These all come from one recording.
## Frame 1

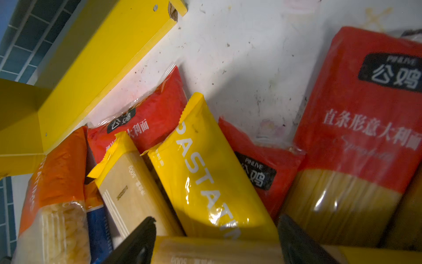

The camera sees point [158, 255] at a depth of 110 millimetres.
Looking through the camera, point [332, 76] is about 124 millimetres away.
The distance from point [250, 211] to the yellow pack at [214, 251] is 37 millimetres.
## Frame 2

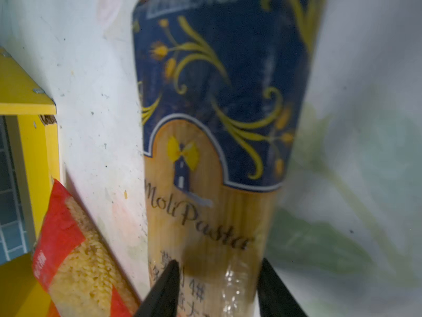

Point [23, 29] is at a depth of 232 millimetres.
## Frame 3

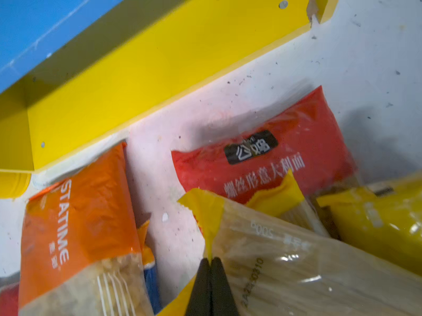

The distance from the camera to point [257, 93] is 227 millimetres.
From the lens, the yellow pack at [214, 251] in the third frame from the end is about 107 millimetres away.
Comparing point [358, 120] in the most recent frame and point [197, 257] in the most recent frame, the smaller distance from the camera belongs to point [358, 120] in the most recent frame.
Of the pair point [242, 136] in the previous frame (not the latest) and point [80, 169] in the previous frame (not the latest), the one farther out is point [80, 169] in the previous frame (not the latest).
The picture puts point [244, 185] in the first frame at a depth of 122 millimetres.
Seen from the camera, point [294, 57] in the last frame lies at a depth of 219 millimetres.
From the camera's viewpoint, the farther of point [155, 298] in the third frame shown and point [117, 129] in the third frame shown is point [117, 129] in the third frame shown.
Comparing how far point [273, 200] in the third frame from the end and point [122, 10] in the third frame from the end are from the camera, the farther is point [122, 10] in the third frame from the end.
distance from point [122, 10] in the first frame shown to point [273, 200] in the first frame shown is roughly 371 millimetres
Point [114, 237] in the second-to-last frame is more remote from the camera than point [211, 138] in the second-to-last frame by 135 millimetres.
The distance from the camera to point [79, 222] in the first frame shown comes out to 239 millimetres.
